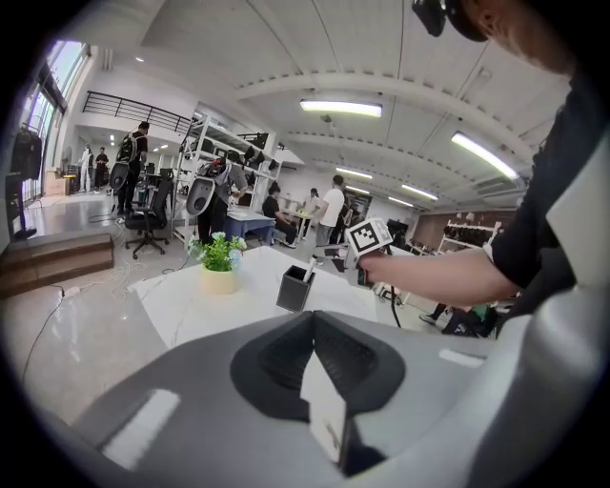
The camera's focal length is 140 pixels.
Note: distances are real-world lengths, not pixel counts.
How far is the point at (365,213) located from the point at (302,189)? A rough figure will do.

Around 2.4 m.

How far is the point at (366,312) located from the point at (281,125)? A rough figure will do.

Around 4.2 m.

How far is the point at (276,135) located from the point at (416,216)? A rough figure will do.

Around 5.1 m.

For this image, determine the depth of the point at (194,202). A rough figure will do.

1.4 m.

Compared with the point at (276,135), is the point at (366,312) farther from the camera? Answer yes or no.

No.

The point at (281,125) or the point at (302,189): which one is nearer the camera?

Looks like the point at (281,125).

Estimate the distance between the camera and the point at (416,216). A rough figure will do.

Estimated at 4.3 m.

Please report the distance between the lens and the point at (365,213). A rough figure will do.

The point at (365,213) sits about 4.8 m away.

